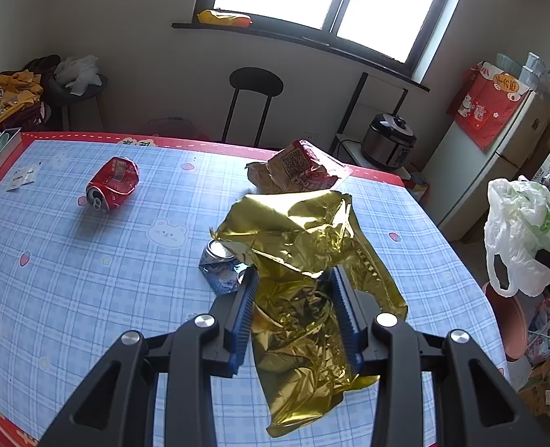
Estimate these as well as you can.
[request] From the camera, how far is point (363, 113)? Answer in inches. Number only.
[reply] 54.4
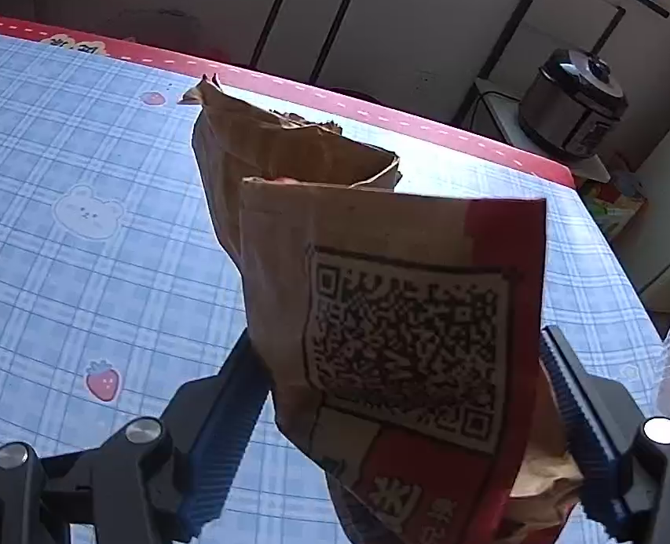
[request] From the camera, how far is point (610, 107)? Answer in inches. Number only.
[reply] 42.2
